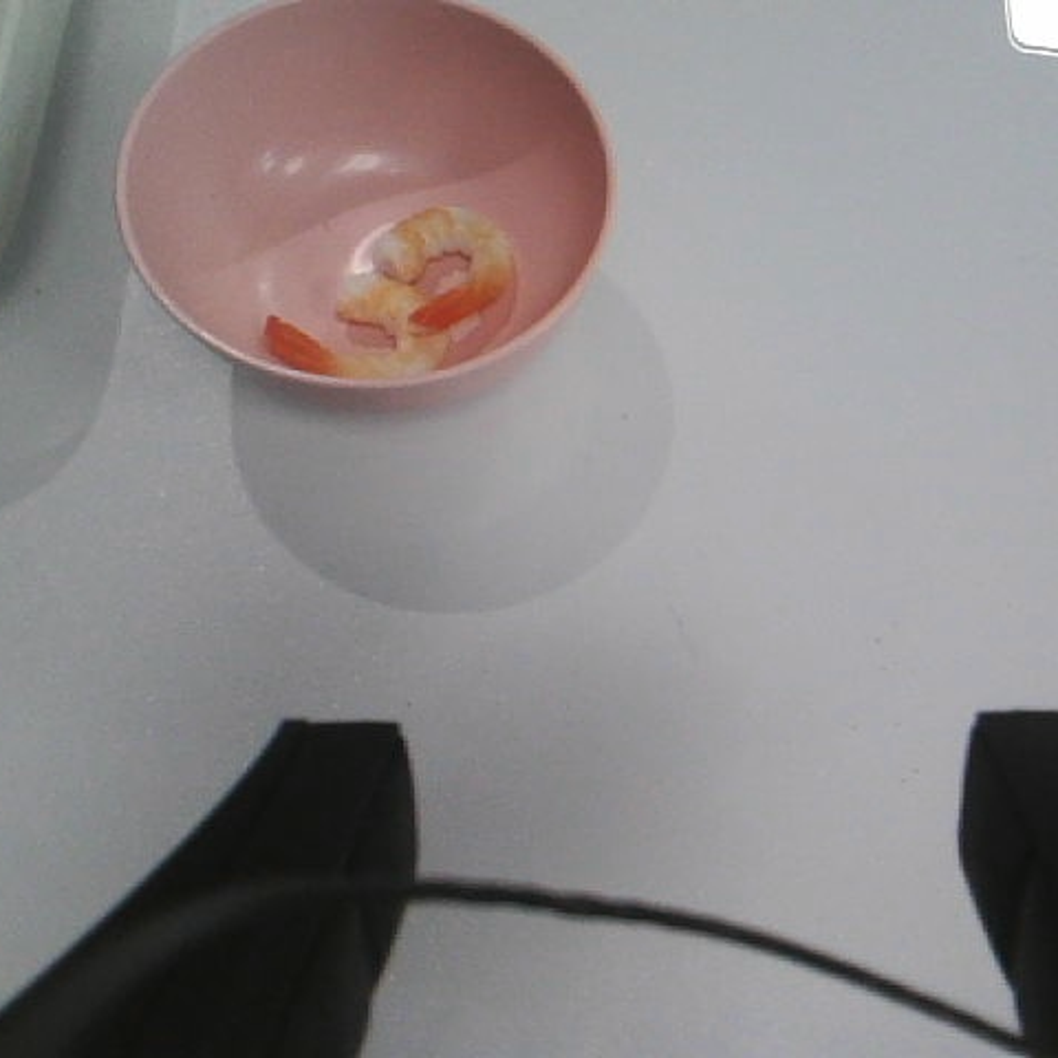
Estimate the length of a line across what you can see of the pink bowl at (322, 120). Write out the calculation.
True span ≈ 13.2 cm
Opposite edges: (117, 197), (611, 197)
Span in pixels = 611 - 117 = 494 px
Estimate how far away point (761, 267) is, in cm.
37.8
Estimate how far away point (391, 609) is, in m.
0.319
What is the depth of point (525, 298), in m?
0.342
